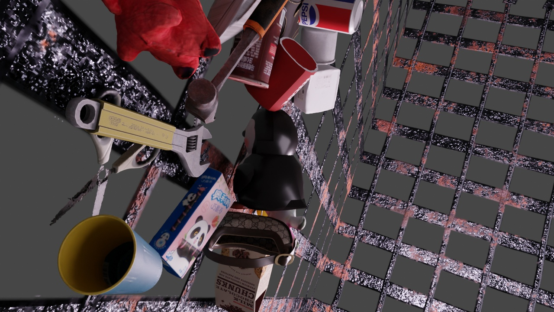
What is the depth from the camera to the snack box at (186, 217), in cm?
61.3
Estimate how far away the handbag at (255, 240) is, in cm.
69.4
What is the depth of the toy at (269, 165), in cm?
71.5
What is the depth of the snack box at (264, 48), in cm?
60.5
